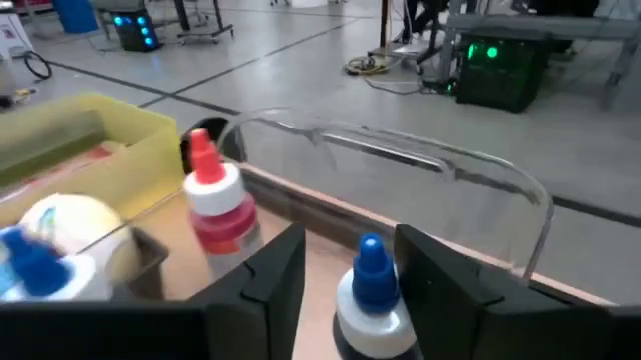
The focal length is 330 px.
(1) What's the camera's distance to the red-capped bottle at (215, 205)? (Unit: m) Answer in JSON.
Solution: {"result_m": 0.16}
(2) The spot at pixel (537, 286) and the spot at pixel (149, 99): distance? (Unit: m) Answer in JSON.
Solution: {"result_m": 3.18}
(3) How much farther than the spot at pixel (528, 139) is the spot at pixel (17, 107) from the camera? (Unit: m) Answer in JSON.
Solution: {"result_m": 0.95}
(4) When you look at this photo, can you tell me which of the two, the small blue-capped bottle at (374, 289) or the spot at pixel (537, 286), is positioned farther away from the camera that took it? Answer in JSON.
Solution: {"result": "spot at pixel (537, 286)"}
